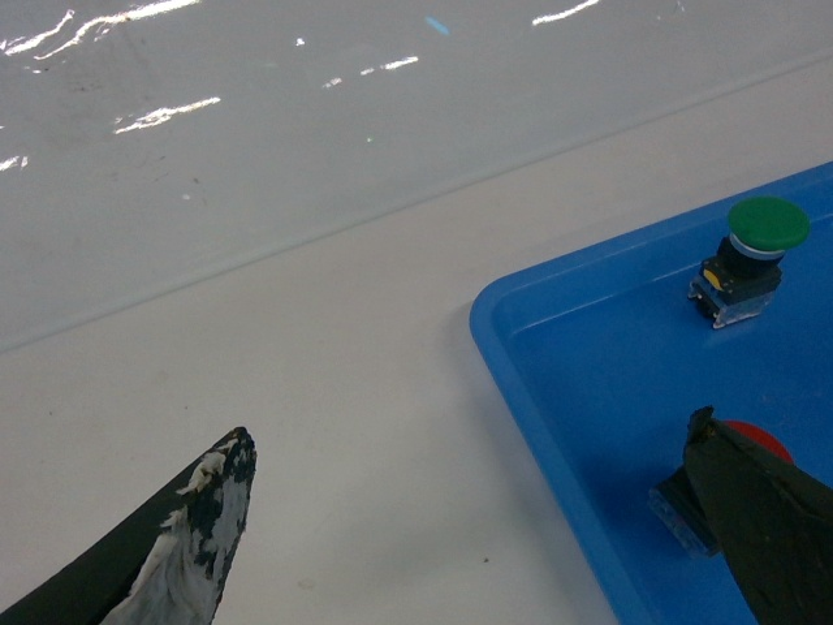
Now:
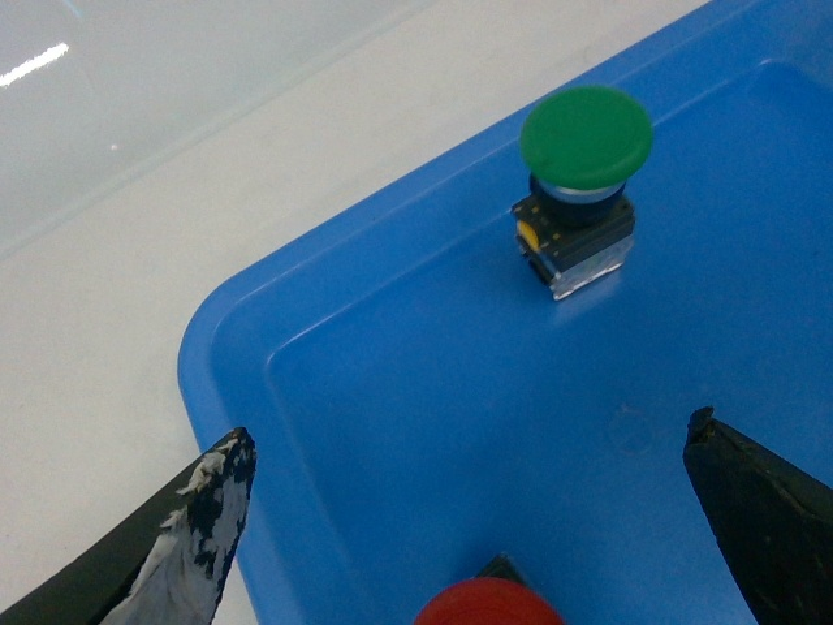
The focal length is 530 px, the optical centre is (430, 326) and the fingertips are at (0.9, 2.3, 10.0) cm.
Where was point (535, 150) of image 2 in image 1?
[740, 222]
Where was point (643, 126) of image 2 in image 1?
[805, 221]
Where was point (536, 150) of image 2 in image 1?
[740, 222]
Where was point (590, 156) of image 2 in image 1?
[772, 232]
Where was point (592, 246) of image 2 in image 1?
[750, 292]
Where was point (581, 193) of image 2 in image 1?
[760, 252]
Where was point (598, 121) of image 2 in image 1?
[776, 214]
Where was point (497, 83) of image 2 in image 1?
[663, 191]
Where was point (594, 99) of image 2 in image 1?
[773, 202]
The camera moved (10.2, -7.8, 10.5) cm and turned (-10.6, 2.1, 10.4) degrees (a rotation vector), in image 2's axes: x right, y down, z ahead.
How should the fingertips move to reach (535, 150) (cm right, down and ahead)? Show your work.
In image 1: (740, 222)
Lens distortion: small
With the camera's turn undone = (740, 222) rotated by (10.6, -2.1, -10.4) degrees = (700, 62)
Shift in x = 700 - 535 = 165 px
Pixels from centre = 700 - 430 = 270 px
Depth = (focal length × move right - pixels from centre × move ahead) / shift = (530 × 10.2 - 270 × 10.5) / 165 = (5406 - 2835) / 165 = 2571 / 165 = 15.6 cm
Right of the camera = (x - centre x) × depth / focal length = (535 - 430) × 15.6 / 530 = 3.1 cm
Down from the camera = (y - centre y) × depth / focal length = (150 - 326) × 15.6 / 530 = -5.2 cm
From the fingertips = (right, down, depth) - fingertips = (3.1, -5.2, 15.6) - (0.9, 2.3, 10.0) = (2.2, -7.5, 5.6) cm
Would the fingertips close on that exact spot? no
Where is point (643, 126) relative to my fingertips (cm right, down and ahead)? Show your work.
In image 1: (805, 221)
Lens distortion: small
With the camera's turn undone = (805, 221) rotated by (10.6, -2.1, -10.4) degrees = (766, 49)
Shift in x = 766 - 643 = 123 px
Pixels from centre = 766 - 430 = 336 px
Depth = (focal length × move right - pixels from centre × move ahead) / shift = (530 × 10.2 - 336 × 10.5) / 123 = (5406 - 3528) / 123 = 1878 / 123 = 15.3 cm
Right of the camera = (x - centre x) × depth / focal length = (643 - 430) × 15.3 / 530 = 6.1 cm
Down from the camera = (y - centre y) × depth / focal length = (126 - 326) × 15.3 / 530 = -5.8 cm
From the fingertips = (right, down, depth) - fingertips = (6.1, -5.8, 15.3) - (0.9, 2.3, 10.0) = (5.2, -8.1, 5.3) cm
Would the fingertips close on that exact spot? no
